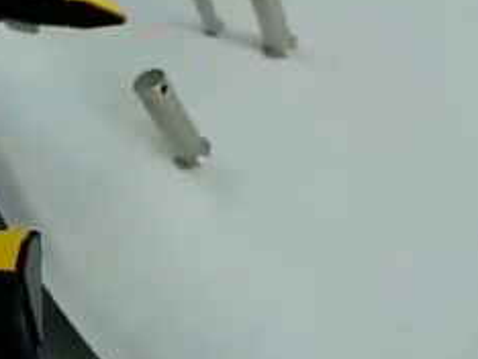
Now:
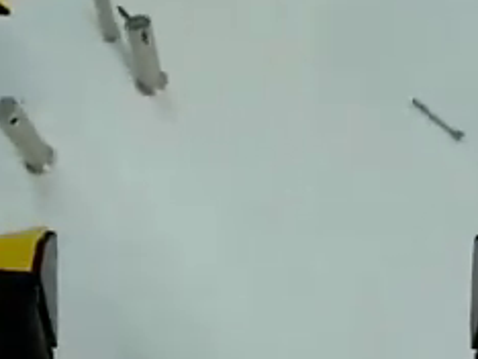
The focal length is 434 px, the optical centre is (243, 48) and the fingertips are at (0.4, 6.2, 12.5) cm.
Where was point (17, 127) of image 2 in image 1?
[165, 100]
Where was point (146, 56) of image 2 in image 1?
[272, 6]
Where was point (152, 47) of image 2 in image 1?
out of view
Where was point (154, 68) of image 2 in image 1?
[281, 27]
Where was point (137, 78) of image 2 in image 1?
[264, 43]
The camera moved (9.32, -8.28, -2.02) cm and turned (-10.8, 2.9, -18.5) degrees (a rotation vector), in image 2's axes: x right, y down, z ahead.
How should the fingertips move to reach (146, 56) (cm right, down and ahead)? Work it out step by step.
Match in image 1: (272, 6)
Lens distortion: small
Without the rotation = (272, 6) rotated by (10.8, -2.9, 18.5) degrees = (277, -69)
Shift in x = 277 - 146 = 131 px
Pixels from centre = 277 - 243 = 34 px
Depth = (focal length * move right - pixels from centre * move ahead) / shift = (434 * 9.32 - 34 * (-2.02)) / 131 = (4044.88 - (-68.68)) / 131 = 4113.56 / 131 = 31.4 cm
Right of the camera = (x - centre x) * depth / focal length = (146 - 243) * 31.4 / 434 = -7.0 cm
Down from the camera = (y - centre y) * depth / focal length = (56 - 48) * 31.4 / 434 = 0.6 cm
Offset = (right, down, depth) - fingertips = (-7.0, 0.6, 31.4) - (0.4, 6.2, 12.5) = (-7.4, -5.6, 18.9) cm
If I closed now, would that point be between the fingertips? no
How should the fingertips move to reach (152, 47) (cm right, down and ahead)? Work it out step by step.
Match in image 1: out of view, so can't triangulate
Estimated depth: about 30.8 cm
Right of the camera = (x - centre x) * depth / focal length = (152 - 243) * 30.8 / 434 = -6.5 cm
Down from the camera = (y - centre y) * depth / focal length = (47 - 48) * 30.8 / 434 = -0.1 cm
Offset = (right, down, depth) - fingertips = (-6.5, -0.1, 30.8) - (0.4, 6.2, 12.5) = (-6.9, -6.3, 18.3) cm
If I closed now, would that point be between the fingertips? no
